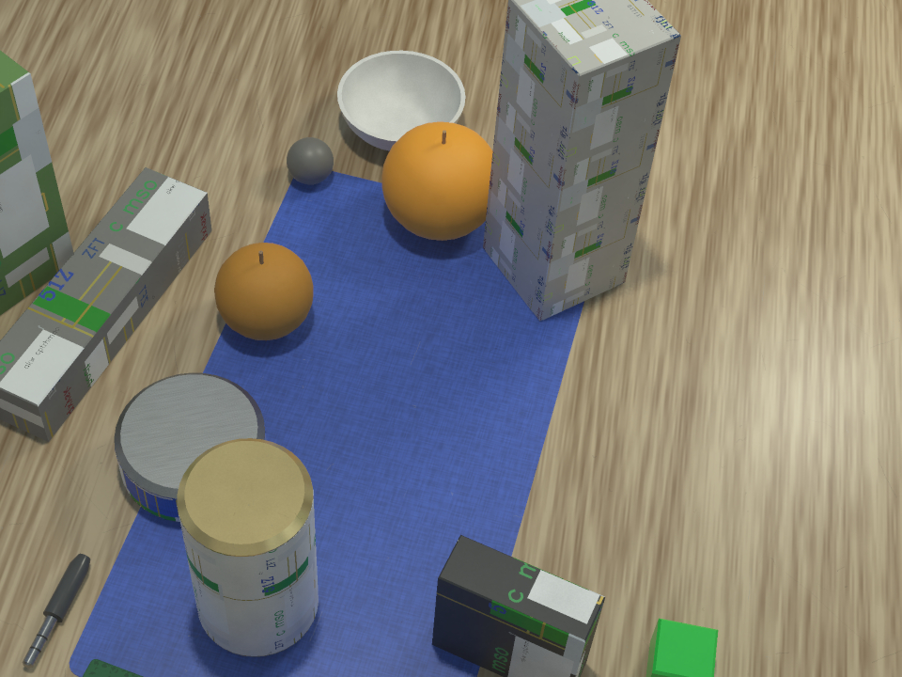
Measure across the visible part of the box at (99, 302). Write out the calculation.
Physical span ≈ 5.8 cm
Edges: (58, 271), (134, 329)
Apparent span = √((134 − 58)² + (329 − 271)²) = 96 px
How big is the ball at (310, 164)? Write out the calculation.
Physical span ≈ 3.0 cm
Edges: (310, 137), (310, 183)
Apparent span = 183 − 137 = 46 px
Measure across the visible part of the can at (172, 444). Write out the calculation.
Physical span ≈ 8.5 cm
Edges: (127, 488), (235, 384)
Apparent span = √((235 − 127)² + (488 − 384)²) = 150 px
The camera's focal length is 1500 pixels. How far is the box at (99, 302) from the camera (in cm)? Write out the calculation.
Distance = focal length × physical span / apparent span = 1500 × 5.8 / 96 = 90.6 cm
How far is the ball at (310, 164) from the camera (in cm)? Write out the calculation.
Distance = focal length × physical span / apparent span = 1500 × 3.0 / 46 = 97.8 cm
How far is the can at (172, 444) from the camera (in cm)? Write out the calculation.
Distance = focal length × physical span / apparent span = 1500 × 8.5 / 150 = 85.0 cm
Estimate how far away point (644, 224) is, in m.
1.007
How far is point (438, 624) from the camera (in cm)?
79.6
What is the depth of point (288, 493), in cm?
73.1
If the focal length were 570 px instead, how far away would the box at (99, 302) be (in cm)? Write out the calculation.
Distance = focal length × physical span / apparent span = 570 × 5.8 / 96 = 34.4 cm
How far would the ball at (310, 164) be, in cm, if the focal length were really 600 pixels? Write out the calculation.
Distance = focal length × physical span / apparent span = 600 × 3.0 / 46 = 39.1 cm
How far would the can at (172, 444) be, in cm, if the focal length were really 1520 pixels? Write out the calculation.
Distance = focal length × physical span / apparent span = 1520 × 8.5 / 150 = 86.1 cm
